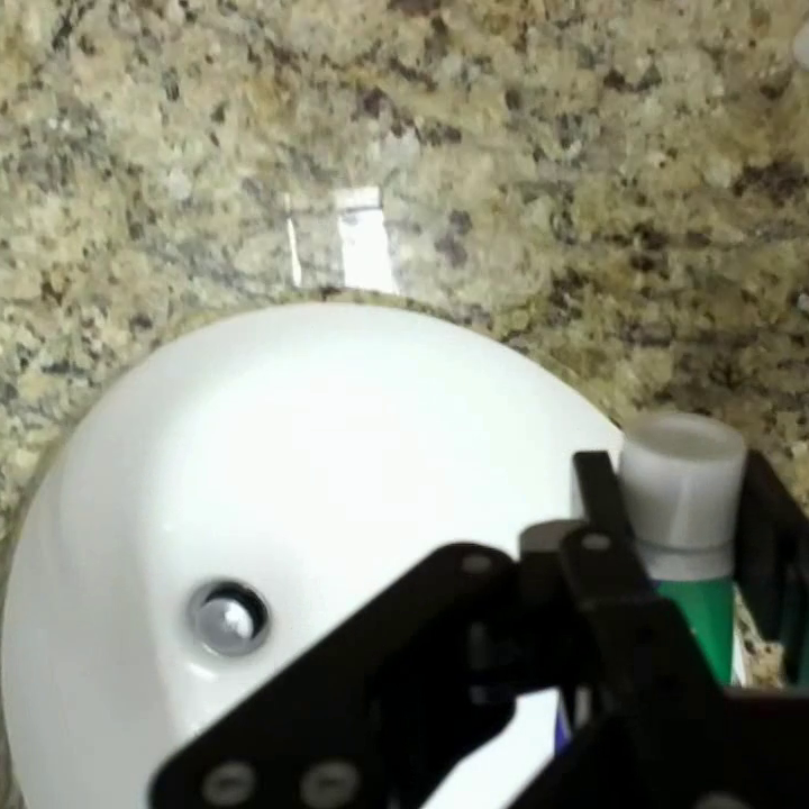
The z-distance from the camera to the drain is 344 mm.
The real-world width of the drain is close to 34 mm.
